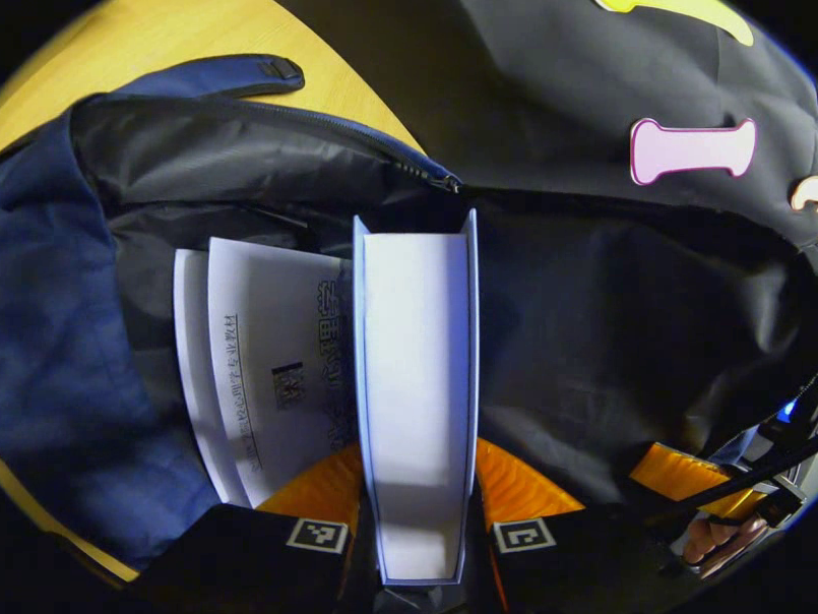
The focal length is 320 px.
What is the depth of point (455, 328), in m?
0.100
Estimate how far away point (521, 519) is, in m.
0.071
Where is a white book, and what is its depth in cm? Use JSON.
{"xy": [416, 268], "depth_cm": 9.7}
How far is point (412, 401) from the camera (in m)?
0.100
